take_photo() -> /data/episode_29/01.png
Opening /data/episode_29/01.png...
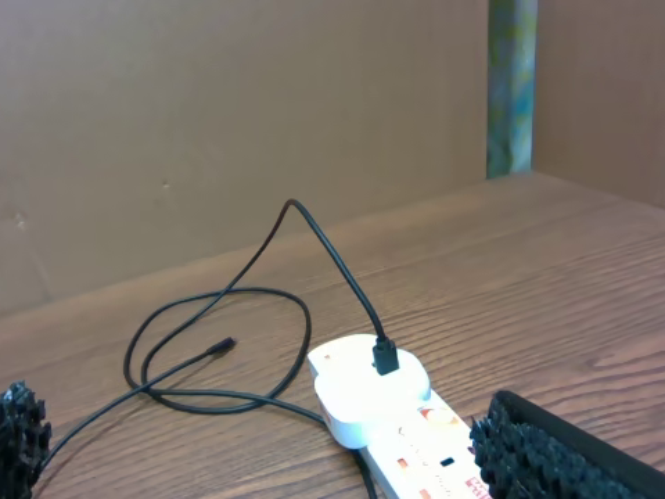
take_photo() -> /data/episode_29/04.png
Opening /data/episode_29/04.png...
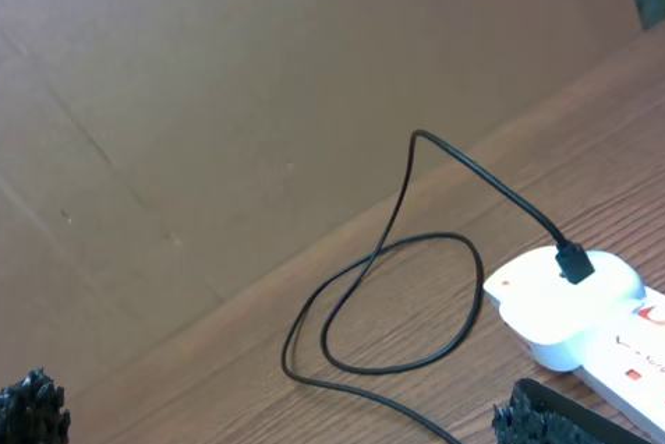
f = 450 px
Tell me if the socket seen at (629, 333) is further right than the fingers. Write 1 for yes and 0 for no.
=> 1
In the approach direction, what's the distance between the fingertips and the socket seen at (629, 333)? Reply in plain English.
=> In the gripper's forward direction, the gap from the tips to the socket seen at (629, 333) measures 12.3 centimetres.
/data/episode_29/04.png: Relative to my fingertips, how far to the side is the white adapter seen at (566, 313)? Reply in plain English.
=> Relative to the jaws, the side-to-side position of the white adapter seen at (566, 313) is 14.7 centimetres to the right.
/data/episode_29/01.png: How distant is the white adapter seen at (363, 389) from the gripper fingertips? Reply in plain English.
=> The gap from the gripper tips to the white adapter seen at (363, 389) is around 19.5 centimetres.
